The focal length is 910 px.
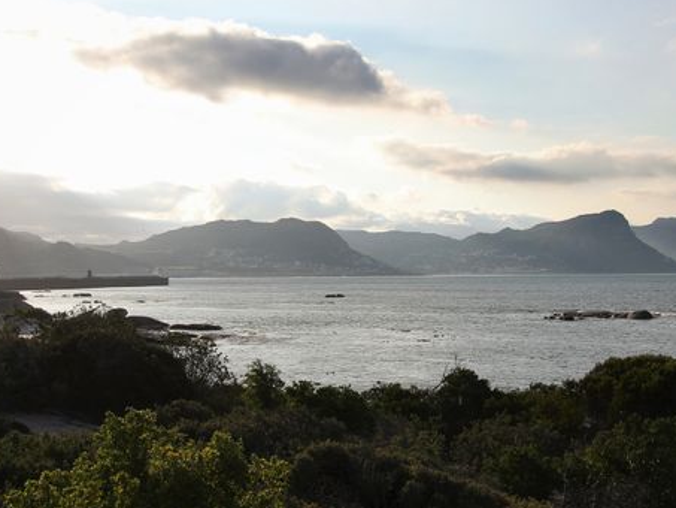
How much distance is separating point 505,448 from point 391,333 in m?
61.1

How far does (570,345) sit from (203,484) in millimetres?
62322

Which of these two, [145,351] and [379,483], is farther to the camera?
[145,351]

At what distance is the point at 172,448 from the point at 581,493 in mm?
6097

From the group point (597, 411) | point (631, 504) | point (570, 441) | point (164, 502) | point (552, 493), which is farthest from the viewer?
point (597, 411)

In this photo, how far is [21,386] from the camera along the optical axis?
2891 cm

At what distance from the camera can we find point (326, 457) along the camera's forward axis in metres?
12.3

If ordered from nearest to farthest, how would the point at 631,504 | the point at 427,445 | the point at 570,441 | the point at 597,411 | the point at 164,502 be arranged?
the point at 164,502
the point at 631,504
the point at 427,445
the point at 570,441
the point at 597,411

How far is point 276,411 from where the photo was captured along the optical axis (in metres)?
18.8

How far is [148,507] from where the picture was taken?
6237 mm

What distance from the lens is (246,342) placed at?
232 ft

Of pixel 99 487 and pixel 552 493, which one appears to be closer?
pixel 99 487

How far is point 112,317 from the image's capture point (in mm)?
38317

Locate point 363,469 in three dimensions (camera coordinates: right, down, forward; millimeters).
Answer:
(328, 2823, 12022)

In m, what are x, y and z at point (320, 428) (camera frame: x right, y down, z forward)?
(-0.35, 3.30, 17.43)

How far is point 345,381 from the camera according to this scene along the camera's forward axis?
44.7 meters

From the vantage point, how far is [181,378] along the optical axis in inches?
1175

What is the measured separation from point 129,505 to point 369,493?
18.8ft

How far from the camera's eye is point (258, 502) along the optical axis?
6530 mm

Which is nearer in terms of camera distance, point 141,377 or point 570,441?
point 570,441

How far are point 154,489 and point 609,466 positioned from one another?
13.1 m

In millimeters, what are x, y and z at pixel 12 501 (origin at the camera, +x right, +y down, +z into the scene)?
(-2470, 1874, 6933)

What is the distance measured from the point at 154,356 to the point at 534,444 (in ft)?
48.8
